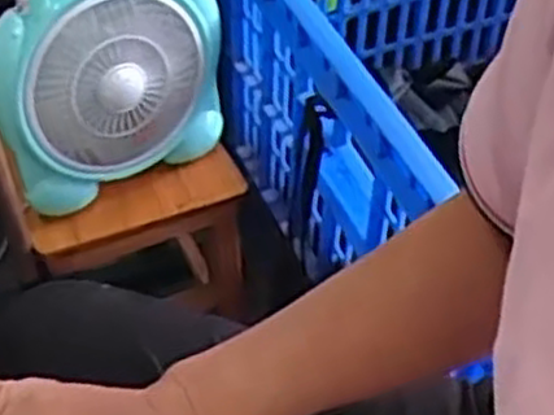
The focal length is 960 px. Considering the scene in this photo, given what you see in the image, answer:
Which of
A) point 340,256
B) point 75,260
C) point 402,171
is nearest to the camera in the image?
point 402,171

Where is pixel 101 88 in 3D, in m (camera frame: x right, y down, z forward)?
(-0.160, -0.109, 0.865)

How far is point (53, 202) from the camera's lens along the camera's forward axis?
91.8 cm

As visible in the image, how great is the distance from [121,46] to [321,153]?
23.2 cm

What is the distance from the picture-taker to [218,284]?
1.093 m

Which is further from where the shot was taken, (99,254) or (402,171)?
(99,254)

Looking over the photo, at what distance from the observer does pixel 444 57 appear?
4.320ft

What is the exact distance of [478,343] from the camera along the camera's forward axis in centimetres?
45.5

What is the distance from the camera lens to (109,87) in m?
0.869

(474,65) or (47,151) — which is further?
(474,65)

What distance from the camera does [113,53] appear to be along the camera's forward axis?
856 mm

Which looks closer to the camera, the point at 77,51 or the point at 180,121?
the point at 77,51

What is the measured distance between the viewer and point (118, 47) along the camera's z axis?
33.76 inches

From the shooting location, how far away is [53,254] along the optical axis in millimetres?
911

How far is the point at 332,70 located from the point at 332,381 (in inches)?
20.87

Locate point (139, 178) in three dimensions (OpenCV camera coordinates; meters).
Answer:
(-0.137, -0.029, 0.948)

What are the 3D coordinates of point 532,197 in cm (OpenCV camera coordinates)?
(7.4, -0.3, 29.3)

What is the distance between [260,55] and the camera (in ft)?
3.611

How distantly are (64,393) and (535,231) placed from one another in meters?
0.222

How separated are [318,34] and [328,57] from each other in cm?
2.7

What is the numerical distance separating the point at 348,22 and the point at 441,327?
0.826 meters

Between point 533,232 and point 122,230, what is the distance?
0.681 meters

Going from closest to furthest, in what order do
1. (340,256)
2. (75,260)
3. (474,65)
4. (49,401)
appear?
(49,401) < (75,260) < (340,256) < (474,65)
